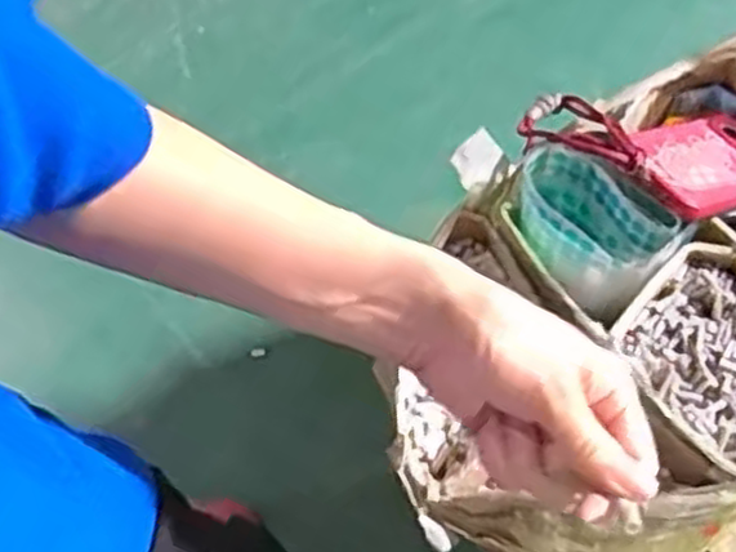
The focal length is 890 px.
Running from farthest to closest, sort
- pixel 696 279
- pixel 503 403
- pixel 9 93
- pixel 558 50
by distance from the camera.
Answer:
pixel 558 50 → pixel 696 279 → pixel 503 403 → pixel 9 93

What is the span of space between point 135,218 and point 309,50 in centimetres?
107.4

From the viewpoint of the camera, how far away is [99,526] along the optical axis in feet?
1.297

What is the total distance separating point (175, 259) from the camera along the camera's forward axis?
380 mm

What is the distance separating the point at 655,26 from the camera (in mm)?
1317

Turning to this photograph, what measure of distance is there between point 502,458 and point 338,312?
0.305ft

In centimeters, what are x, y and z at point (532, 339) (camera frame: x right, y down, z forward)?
(6.7, 2.6, 35.7)

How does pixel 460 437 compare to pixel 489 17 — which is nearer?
pixel 460 437

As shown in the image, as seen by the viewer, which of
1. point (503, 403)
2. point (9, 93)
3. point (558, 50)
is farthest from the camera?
point (558, 50)

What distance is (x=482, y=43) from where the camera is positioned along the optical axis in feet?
4.228

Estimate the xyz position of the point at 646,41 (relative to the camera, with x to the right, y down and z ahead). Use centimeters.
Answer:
(41.7, -35.1, 129.8)

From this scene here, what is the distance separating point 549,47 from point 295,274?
1005 mm

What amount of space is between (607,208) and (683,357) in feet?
0.379

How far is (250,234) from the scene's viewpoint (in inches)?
14.87

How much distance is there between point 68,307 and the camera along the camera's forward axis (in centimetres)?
109.6

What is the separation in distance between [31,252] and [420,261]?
836 millimetres

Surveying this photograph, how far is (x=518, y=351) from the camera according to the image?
354 millimetres

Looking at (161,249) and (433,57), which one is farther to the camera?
(433,57)

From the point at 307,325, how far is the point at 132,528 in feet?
0.414

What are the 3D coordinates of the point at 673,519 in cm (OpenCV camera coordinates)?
(19.1, 15.2, 53.7)

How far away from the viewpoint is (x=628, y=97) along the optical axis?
659 millimetres

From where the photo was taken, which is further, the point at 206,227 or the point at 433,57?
the point at 433,57

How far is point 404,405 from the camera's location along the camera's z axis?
59.0 cm
